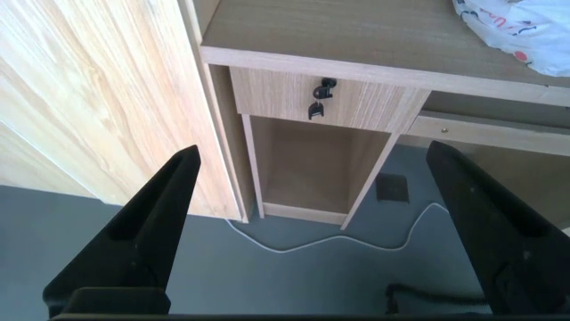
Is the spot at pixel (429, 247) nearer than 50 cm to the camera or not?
no
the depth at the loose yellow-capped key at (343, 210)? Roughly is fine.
I can't spot any loose yellow-capped key.
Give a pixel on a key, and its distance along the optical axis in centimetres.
(318, 96), 42 cm
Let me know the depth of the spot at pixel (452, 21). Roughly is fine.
42 cm
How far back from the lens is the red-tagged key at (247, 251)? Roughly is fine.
This photo doesn't show any red-tagged key.
